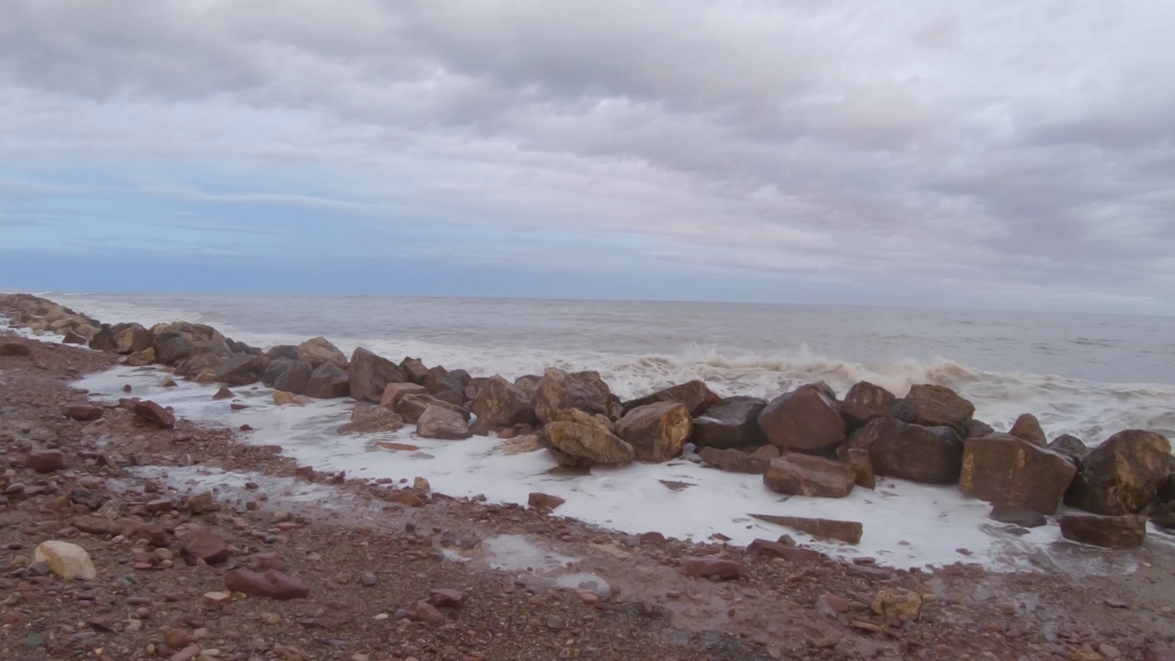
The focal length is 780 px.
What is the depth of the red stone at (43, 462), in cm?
517.6
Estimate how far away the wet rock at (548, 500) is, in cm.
535.5
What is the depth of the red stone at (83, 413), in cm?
717.2
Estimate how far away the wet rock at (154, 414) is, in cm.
697.7
